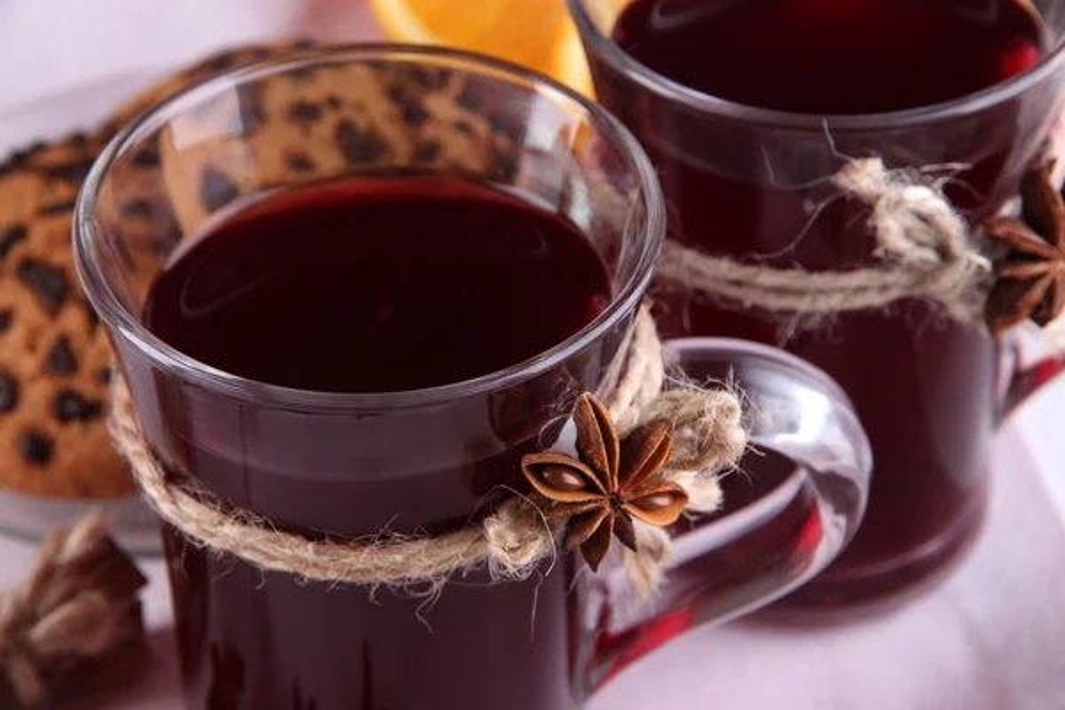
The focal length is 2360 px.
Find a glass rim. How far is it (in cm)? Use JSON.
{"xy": [361, 400], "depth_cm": 28.9}
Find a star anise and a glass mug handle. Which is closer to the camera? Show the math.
Star anise: pixel (607, 481), depth ≈ 30.6 cm
Glass mug handle: pixel (746, 533), depth ≈ 36.5 cm
Compare the depths: 30.6 < 36.5
Closer: star anise
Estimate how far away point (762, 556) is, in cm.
36.1
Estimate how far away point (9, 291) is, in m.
0.426
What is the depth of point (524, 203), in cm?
34.8
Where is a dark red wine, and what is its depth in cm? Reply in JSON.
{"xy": [378, 288], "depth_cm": 33.1}
